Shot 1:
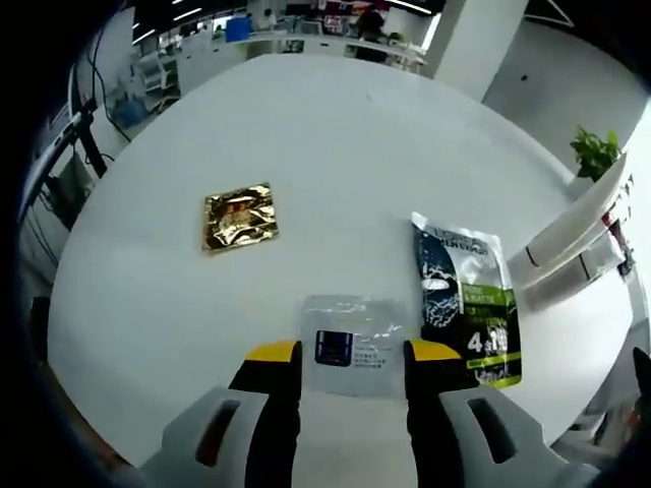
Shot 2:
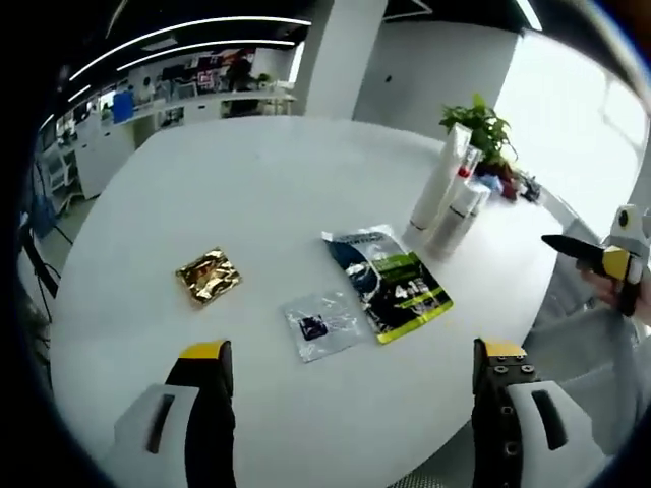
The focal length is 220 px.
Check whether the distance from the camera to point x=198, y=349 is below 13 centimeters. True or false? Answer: true
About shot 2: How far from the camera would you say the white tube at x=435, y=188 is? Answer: It's about 25.0 centimeters away.
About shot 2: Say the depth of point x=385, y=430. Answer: Roughly 12.9 centimeters from the viewpoint.
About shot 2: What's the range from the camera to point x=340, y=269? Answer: The camera is 24.8 centimeters from point x=340, y=269.
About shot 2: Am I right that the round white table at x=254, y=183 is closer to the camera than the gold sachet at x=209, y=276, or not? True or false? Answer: false
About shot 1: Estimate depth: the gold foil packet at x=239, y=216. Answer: Close to 16.1 centimeters.
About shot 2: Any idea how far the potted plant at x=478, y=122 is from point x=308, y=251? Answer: I get 95.6 centimeters.
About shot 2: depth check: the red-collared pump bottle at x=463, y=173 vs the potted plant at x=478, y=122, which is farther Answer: Looks like the potted plant.
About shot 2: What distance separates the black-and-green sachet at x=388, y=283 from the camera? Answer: Roughly 24.3 centimeters.
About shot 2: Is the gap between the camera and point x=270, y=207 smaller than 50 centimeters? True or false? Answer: true
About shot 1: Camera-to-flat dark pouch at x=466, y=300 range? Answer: 15.2 centimeters or so.
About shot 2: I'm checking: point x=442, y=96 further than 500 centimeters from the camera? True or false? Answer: false
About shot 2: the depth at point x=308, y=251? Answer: Maybe 25.8 centimeters.
